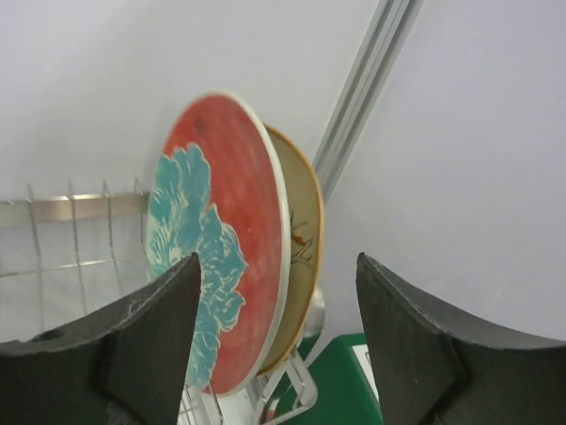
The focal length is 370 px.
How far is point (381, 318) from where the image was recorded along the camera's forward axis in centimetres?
11.1

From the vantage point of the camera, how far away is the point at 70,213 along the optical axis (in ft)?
1.195

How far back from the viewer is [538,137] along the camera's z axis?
289 millimetres

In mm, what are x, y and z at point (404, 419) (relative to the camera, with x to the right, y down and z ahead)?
(31, 52, 92)

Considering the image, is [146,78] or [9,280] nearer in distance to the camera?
[146,78]

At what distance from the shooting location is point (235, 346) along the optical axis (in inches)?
9.96

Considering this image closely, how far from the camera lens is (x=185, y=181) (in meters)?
0.326

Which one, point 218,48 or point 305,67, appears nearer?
point 218,48

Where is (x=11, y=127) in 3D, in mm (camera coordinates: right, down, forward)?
(-227, -71, 305)

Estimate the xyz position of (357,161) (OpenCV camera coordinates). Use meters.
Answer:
(0.093, -0.064, 0.457)

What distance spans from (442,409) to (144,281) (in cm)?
50.0

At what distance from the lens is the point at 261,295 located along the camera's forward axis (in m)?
0.231

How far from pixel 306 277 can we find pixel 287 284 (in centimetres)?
1.3

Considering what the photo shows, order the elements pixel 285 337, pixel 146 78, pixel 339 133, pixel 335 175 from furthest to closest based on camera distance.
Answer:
pixel 335 175
pixel 339 133
pixel 146 78
pixel 285 337

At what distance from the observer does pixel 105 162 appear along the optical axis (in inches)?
14.28

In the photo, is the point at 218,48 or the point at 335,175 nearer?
the point at 218,48

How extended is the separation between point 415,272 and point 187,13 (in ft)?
1.094

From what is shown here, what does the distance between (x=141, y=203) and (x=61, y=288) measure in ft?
0.562

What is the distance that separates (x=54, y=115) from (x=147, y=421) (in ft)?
1.009

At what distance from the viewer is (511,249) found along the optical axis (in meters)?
0.311

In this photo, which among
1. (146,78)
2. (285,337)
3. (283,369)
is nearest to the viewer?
(285,337)

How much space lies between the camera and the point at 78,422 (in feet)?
0.208

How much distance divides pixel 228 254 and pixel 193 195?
0.076m
